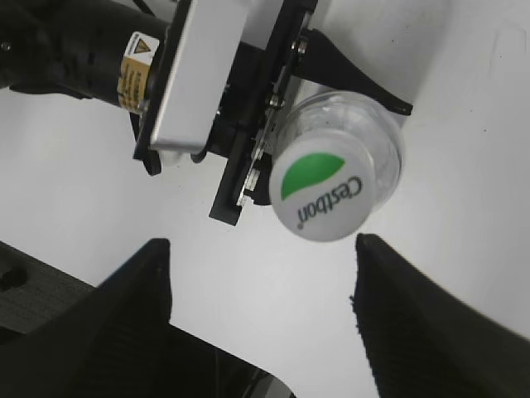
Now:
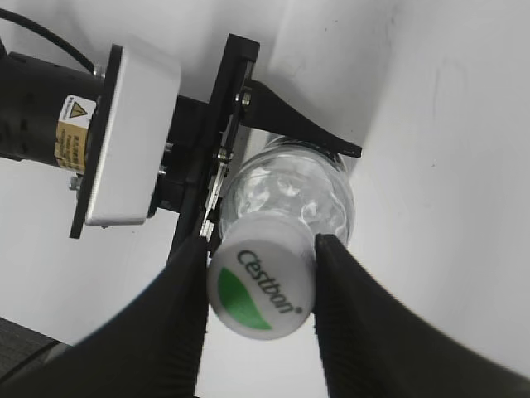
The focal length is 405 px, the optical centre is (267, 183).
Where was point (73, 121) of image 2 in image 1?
[137, 57]
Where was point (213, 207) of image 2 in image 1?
[259, 158]
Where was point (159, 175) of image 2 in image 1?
[216, 113]
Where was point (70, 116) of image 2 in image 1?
[135, 52]
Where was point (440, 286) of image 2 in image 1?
[478, 256]
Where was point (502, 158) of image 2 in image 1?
out of view
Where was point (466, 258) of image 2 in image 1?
[509, 229]
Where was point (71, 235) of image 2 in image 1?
[135, 155]
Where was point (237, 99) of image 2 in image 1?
[293, 46]
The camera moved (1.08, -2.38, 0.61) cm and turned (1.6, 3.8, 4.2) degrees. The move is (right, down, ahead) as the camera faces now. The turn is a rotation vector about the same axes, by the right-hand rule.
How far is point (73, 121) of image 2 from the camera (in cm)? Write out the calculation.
Match in image 1: (137, 57)
Lens distortion: small
Without the rotation = (137, 57) rotated by (-1.6, -3.8, -4.2) degrees = (99, 77)
Disparity in y = 77 - 121 = -44 px
Pixels from centre = 77 - 183 = -106 px
Depth = (focal length · move down - pixels from centre · move ahead) / disparity = (405 · (-2.38) - (-106) · 0.61) / (-44) = (-963.9 - (-64.66)) / (-44) = -899.24 / (-44) = 20.4 cm
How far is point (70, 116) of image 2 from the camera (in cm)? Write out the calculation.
Match in image 1: (135, 52)
Lens distortion: small
Without the rotation = (135, 52) rotated by (-1.6, -3.8, -4.2) degrees = (97, 72)
Disparity in y = 72 - 116 = -44 px
Pixels from centre = 72 - 183 = -111 px
Depth = (focal length · move down - pixels from centre · move ahead) / disparity = (405 · (-2.38) - (-111) · 0.61) / (-44) = (-963.9 - (-67.71)) / (-44) = -896.19 / (-44) = 20.4 cm
